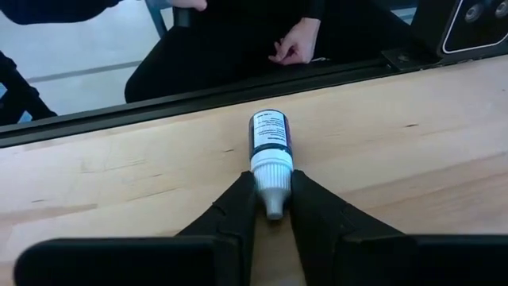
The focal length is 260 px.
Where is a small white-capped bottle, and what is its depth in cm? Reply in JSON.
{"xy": [271, 155], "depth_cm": 10.4}
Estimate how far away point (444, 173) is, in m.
0.112
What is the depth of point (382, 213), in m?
0.102
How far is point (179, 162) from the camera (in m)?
0.126
